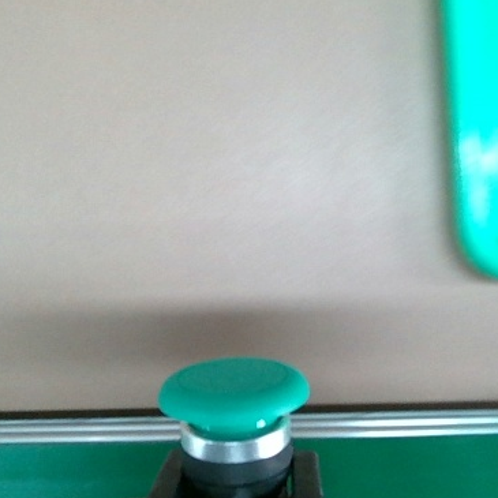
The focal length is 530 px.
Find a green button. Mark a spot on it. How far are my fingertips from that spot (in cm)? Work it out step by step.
Where the fingertips would meet: at (245, 483), depth ≈ 16.4 cm
Green button: at (232, 397), depth ≈ 13.7 cm
Ahead = object depth − fingertip depth = 13.7 − 16.4 = -2.7 cm
Right of the fingertips ≈ -0.2 cm
Down from the fingertips ≈ -3.2 cm
Total distance = √(ahead² + right² + down²) = √((-2.7)² + (-0.2)² + (-3.2)²) = 4.2 cm
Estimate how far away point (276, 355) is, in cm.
28.6
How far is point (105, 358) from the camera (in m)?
0.289
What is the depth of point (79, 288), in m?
0.286
